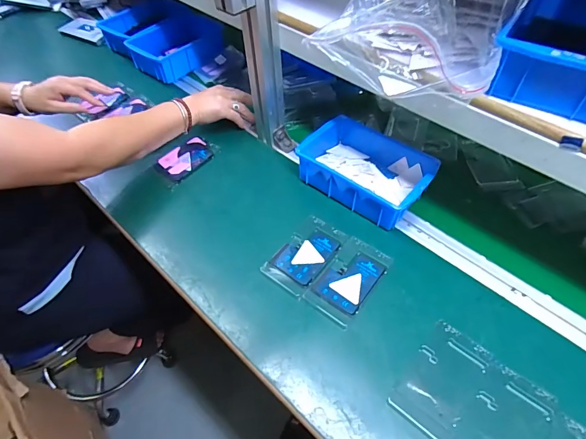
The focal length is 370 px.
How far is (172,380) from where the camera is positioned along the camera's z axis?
117.8 cm

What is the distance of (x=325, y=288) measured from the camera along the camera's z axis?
0.513 meters

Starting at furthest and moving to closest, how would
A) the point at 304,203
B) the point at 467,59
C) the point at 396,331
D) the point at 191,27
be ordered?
the point at 191,27, the point at 304,203, the point at 396,331, the point at 467,59

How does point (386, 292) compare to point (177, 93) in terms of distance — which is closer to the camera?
point (386, 292)

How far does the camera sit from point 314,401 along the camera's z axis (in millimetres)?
435

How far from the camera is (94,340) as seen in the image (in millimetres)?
901

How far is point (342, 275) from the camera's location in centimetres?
52.6

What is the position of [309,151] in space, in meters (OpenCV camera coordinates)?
(0.028, -0.114, 0.614)

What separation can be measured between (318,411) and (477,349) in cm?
20.8

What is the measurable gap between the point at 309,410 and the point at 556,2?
57.5 cm

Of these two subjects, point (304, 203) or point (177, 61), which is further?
point (177, 61)

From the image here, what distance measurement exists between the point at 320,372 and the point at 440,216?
0.315m

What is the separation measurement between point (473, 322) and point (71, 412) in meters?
0.837

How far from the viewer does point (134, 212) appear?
60.5 cm

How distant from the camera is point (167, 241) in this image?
58.2 centimetres

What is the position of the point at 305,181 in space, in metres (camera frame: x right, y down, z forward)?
(0.021, -0.065, 0.630)

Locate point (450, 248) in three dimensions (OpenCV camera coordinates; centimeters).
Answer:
(23.9, 4.5, 55.9)

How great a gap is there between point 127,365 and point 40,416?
1.476ft

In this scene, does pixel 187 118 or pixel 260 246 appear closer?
pixel 260 246

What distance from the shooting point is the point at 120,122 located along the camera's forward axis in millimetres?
578

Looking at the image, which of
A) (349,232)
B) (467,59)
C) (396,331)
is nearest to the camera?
(467,59)

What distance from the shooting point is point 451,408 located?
0.423 m

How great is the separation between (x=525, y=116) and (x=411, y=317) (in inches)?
10.64
